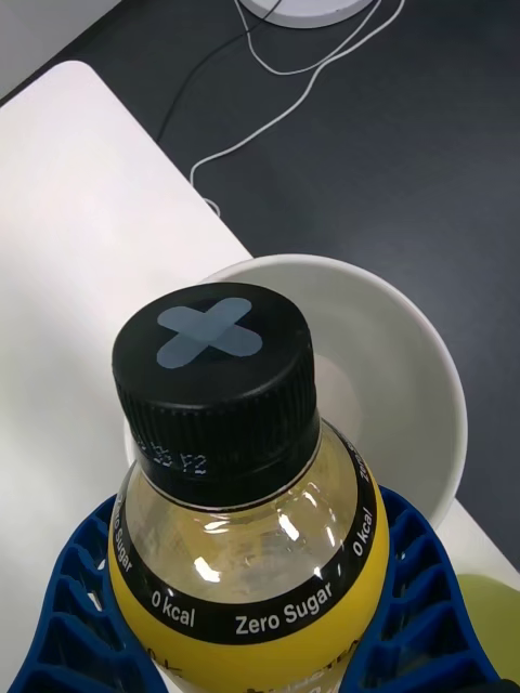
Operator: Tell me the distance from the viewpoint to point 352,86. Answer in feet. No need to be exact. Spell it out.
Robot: Five feet
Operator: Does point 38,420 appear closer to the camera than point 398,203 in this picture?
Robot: Yes
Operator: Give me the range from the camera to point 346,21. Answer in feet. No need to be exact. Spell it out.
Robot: Five feet
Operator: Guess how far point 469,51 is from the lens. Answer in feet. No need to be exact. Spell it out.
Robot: Four feet
